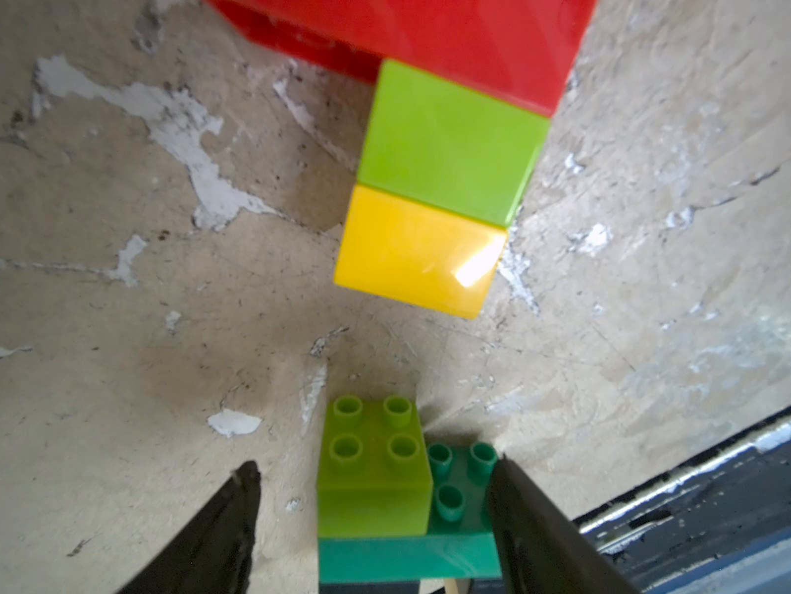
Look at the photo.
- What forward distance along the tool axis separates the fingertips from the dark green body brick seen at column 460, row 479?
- 1.1 centimetres
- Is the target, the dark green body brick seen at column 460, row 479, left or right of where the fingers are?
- right
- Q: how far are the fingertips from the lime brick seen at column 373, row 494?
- 0.6 centimetres
